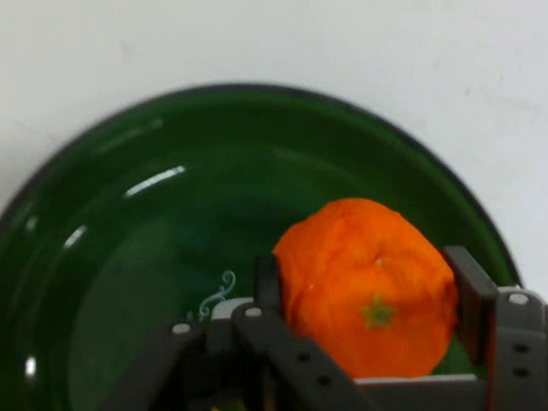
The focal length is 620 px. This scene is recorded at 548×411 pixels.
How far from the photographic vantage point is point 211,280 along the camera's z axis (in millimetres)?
269

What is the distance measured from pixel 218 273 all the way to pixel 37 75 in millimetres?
122

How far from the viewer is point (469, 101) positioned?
287 mm

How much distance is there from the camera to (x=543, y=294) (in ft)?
0.91

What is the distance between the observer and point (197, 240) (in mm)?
271

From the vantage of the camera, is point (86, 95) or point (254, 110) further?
point (86, 95)

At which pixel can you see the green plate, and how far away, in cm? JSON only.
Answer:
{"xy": [89, 271], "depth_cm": 26.5}

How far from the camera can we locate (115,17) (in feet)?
0.93

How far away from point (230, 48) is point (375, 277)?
0.510 feet

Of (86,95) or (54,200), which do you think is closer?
(54,200)

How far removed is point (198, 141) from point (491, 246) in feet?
0.41

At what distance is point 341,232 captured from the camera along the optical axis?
0.18m

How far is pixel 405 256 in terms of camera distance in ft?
0.58

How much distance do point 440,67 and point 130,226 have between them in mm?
159

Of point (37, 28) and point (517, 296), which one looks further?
point (37, 28)

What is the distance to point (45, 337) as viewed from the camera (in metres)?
0.26

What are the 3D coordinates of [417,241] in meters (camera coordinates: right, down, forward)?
(0.042, 0.011, 0.183)

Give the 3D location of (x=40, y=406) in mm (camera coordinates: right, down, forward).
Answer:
(-97, 84, 256)
